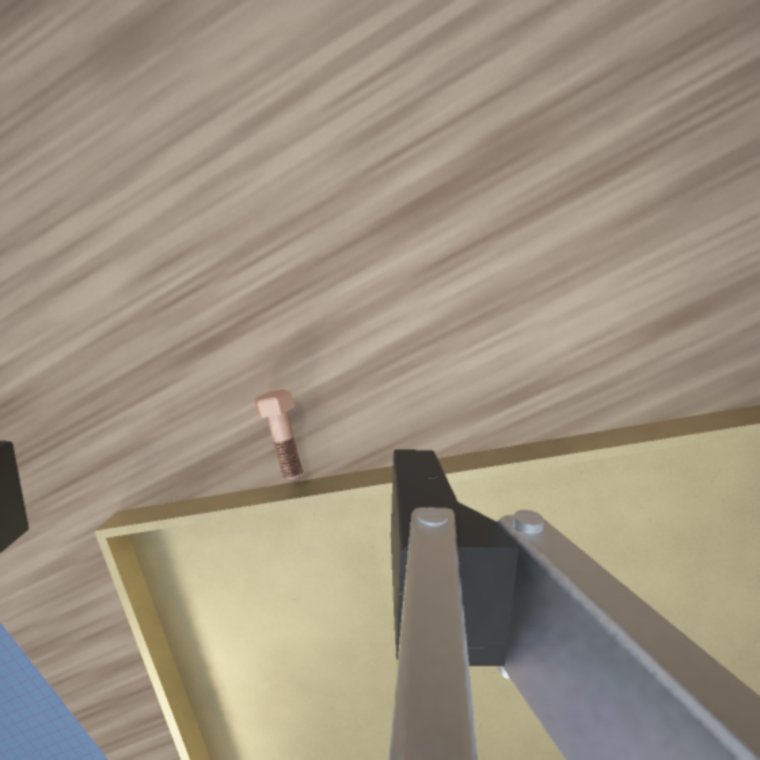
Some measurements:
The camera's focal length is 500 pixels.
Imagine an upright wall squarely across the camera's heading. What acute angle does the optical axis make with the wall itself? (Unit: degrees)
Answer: 15
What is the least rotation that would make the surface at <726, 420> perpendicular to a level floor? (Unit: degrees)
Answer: 0
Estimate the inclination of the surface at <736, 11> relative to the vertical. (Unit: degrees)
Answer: 90
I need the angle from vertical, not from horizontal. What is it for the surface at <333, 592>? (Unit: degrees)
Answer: 90
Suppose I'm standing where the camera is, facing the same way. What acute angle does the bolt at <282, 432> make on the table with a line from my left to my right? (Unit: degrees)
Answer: 78
